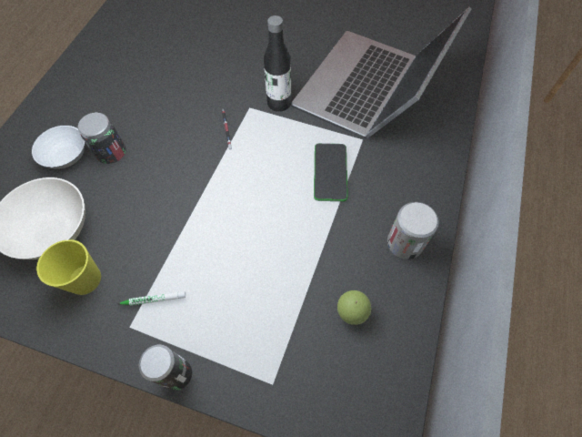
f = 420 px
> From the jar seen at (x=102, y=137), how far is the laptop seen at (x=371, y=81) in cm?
roughly 65.0 centimeters
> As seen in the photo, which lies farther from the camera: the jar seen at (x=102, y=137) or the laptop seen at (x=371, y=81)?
the laptop
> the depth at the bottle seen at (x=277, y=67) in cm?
roughly 91.3 centimeters
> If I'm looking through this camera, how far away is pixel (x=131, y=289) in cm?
roughly 82.6 centimeters
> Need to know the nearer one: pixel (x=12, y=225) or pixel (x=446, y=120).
pixel (x=12, y=225)
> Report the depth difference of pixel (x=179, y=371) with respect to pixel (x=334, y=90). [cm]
roughly -37.9 centimeters
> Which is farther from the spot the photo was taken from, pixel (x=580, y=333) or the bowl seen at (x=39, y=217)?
pixel (x=580, y=333)
